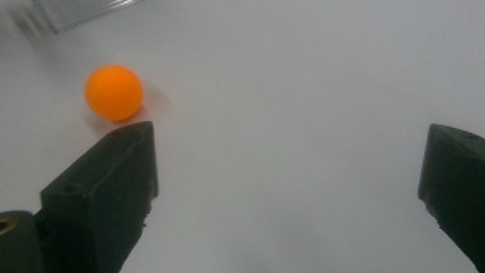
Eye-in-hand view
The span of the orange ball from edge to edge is 0.039 meters.
